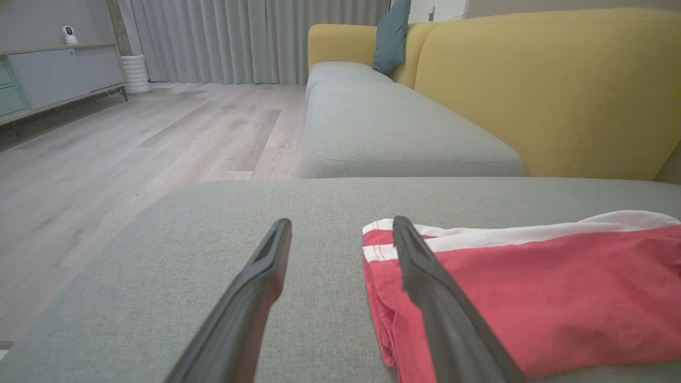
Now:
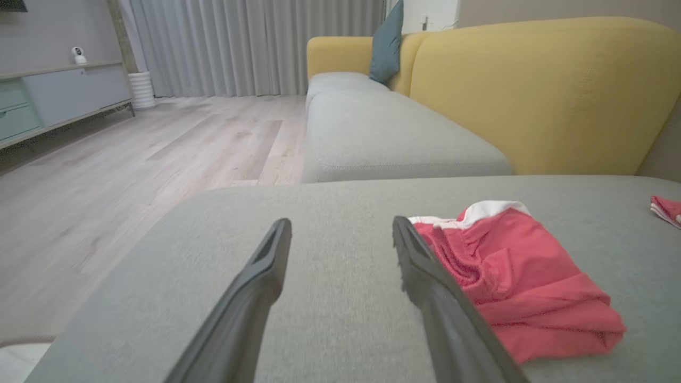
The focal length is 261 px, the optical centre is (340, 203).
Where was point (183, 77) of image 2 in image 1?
[179, 62]
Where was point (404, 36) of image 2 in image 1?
[410, 26]
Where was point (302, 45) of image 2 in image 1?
[304, 32]
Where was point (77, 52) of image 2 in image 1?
[68, 31]
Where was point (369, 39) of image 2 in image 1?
[373, 28]
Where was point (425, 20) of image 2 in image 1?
[432, 10]
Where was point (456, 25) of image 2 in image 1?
[466, 16]
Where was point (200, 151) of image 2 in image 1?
[194, 139]
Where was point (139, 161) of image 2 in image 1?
[129, 148]
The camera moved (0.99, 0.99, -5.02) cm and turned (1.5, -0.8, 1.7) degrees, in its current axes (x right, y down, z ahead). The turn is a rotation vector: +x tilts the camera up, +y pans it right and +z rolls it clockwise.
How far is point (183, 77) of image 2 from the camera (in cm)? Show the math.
In image 1: (179, 62)
Lens distortion: small
Without the rotation = (179, 62) rotated by (-1.5, 0.8, -1.7) degrees = (182, 76)
Parallax in x = 182 - 183 = -1 px, too small to triangulate
Depth ≈ 332.2 cm
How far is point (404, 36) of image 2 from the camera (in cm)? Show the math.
In image 1: (410, 26)
Lens distortion: small
Without the rotation = (410, 26) rotated by (-1.5, 0.8, -1.7) degrees = (408, 33)
Parallax in x = 408 - 404 = 4 px, too small to triangulate
Depth ≈ 172.7 cm
